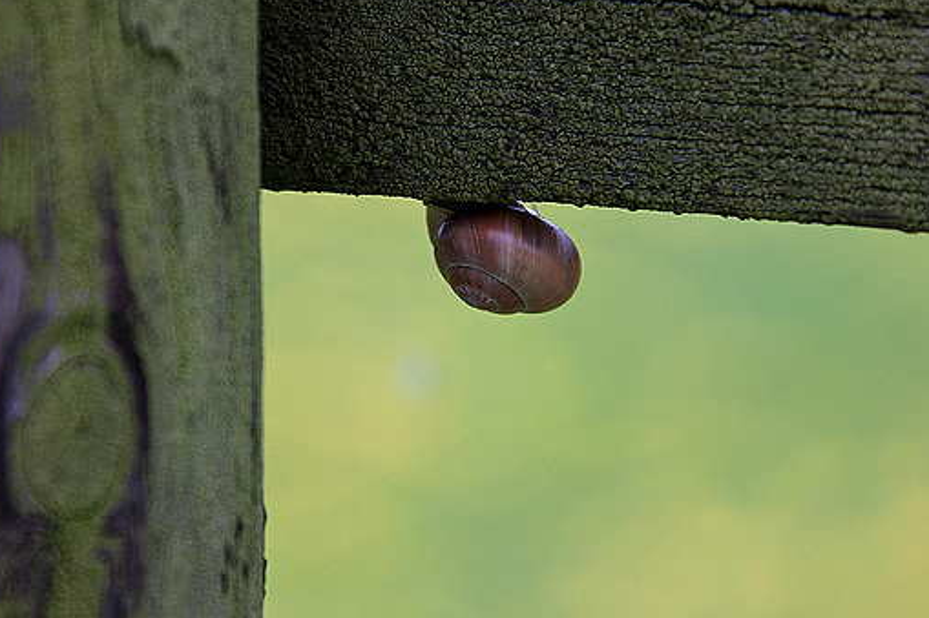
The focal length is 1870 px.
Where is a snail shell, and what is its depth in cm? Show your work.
Location: (502, 256)
Edges: (427, 223), (577, 285)
Size in the image = √((577 - 427)² + (285 - 223)²) = 162 px
Physical size ≈ 2.5 cm
Distance = focal length · physical size / size in the image = 1870 · 2.5 / 162 = 28.9 cm
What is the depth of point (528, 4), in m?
0.242
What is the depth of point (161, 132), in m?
0.219
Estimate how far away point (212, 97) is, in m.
0.224
